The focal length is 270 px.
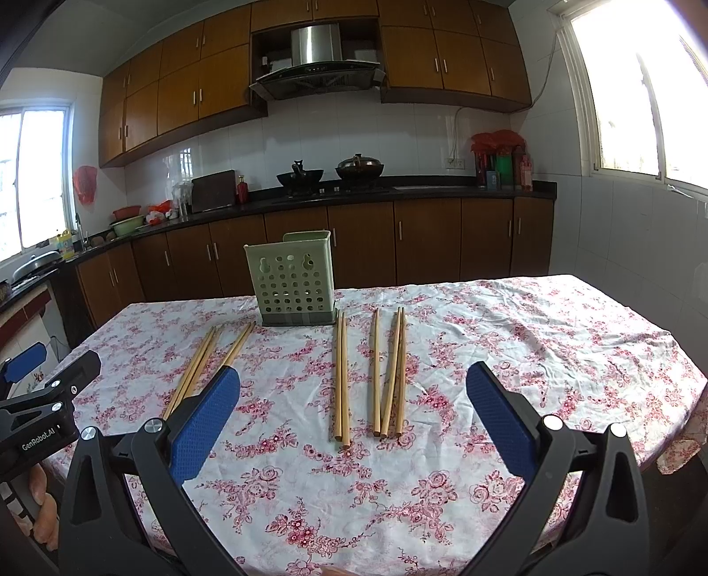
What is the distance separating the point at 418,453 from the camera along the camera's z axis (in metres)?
0.21

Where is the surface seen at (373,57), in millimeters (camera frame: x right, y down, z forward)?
(157, -1826, 1598)

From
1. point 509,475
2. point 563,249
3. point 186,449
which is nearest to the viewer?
point 186,449

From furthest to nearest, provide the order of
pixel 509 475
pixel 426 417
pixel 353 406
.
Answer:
pixel 353 406, pixel 426 417, pixel 509 475

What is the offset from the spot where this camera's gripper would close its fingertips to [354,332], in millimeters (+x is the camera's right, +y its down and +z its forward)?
(1, 32, 291)

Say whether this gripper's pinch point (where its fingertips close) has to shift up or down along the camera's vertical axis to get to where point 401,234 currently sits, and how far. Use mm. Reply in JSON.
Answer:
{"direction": "up", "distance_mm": 348}

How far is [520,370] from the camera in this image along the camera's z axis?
11.28 inches

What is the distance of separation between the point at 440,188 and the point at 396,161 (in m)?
0.46

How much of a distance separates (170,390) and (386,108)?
217.8 cm

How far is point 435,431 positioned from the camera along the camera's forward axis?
23.1 cm

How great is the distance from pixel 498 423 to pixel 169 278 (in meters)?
2.08

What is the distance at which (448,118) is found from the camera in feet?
5.85

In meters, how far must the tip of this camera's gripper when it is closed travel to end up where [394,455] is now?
0.15

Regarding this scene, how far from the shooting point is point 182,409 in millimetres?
72

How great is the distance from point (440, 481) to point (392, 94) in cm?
204.6

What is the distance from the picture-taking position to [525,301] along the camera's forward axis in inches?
18.28

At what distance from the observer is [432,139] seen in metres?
1.85

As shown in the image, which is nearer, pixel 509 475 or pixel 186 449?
pixel 186 449

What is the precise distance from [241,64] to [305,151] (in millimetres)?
875

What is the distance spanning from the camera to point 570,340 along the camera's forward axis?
1.054 ft

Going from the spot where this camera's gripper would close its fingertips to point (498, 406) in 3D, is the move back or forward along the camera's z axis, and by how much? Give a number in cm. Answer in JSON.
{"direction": "back", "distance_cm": 5.0}

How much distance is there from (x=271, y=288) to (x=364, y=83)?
6.262 feet

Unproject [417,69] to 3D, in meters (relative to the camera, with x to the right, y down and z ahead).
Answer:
(0.423, -1.442, 1.343)

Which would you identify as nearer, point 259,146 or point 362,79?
point 362,79

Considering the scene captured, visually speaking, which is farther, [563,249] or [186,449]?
[563,249]

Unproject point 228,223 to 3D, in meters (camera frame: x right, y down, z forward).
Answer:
(-0.767, -0.394, 1.519)

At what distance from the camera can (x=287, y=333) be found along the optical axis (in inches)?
16.84
